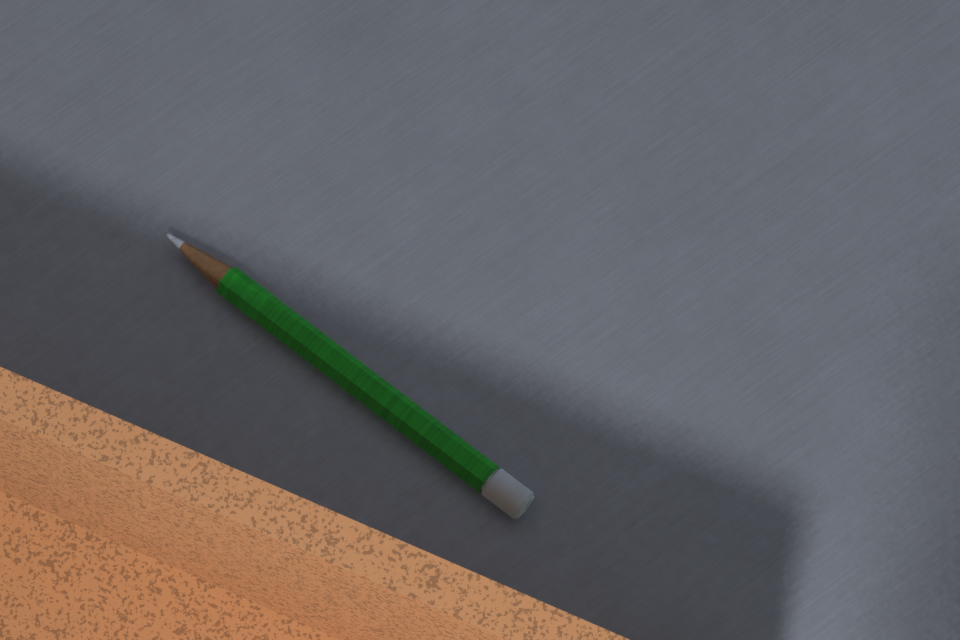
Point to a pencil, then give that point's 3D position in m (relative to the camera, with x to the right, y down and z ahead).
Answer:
[361, 382], at (-0.036, 0.019, 1.161)

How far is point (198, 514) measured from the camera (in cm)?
105.1

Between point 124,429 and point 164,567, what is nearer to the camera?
point 124,429

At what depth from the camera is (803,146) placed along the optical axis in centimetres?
118.9

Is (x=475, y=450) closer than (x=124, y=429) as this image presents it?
No

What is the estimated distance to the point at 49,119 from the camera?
1195 mm

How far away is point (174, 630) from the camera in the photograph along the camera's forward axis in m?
1.15

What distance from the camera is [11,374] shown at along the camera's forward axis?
104.8 centimetres

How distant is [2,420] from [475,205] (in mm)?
200

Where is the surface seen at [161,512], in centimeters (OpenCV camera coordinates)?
(-8.9, 5.4, 107.4)

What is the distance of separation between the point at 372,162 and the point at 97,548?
5.80 inches

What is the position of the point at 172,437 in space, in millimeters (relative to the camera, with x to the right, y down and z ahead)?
(-93, 36, 1167)

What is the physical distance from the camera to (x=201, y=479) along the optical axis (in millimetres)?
1040

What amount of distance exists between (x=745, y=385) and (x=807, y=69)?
4.09 inches

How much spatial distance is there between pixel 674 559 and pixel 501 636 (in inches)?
5.46

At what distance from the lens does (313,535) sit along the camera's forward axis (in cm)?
103.5

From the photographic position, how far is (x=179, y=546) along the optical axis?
1.11 m
